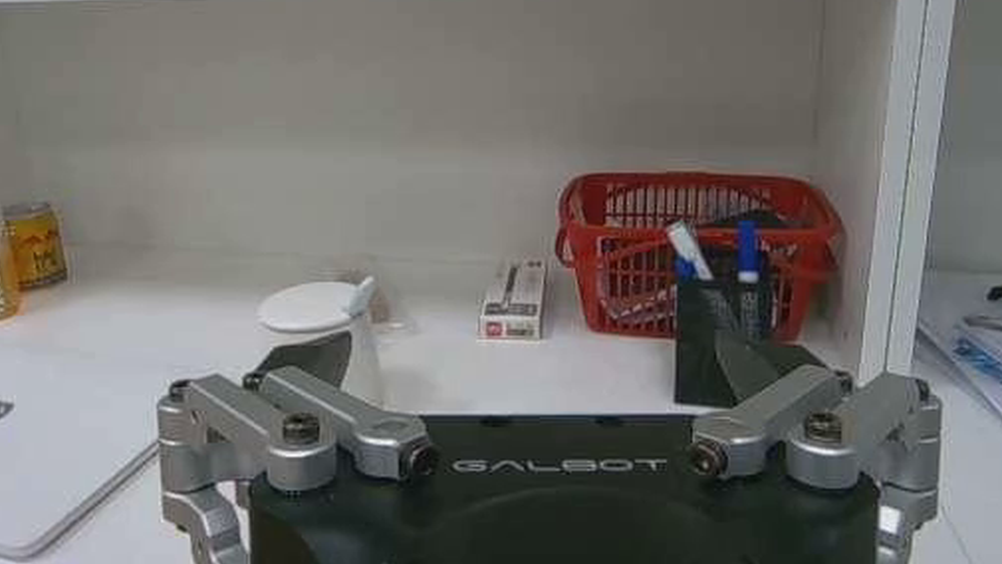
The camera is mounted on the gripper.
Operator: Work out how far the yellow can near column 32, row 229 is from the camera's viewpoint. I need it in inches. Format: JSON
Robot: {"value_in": 33.9}
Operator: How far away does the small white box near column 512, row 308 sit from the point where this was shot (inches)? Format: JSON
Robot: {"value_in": 29.5}
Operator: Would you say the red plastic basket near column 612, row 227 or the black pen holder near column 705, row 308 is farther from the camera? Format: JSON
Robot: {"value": "red plastic basket"}
